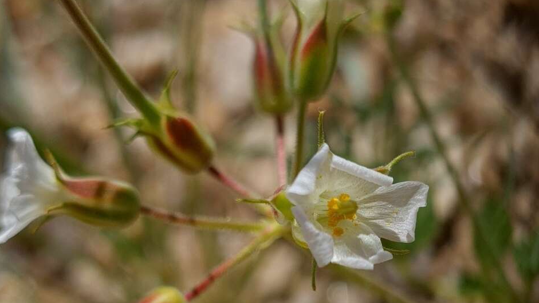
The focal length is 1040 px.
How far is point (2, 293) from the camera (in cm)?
20.1
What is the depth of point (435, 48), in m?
0.182
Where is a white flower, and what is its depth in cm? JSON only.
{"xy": [352, 210], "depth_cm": 10.6}
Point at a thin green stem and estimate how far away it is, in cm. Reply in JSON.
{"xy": [462, 190], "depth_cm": 12.1}
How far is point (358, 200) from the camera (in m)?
0.105
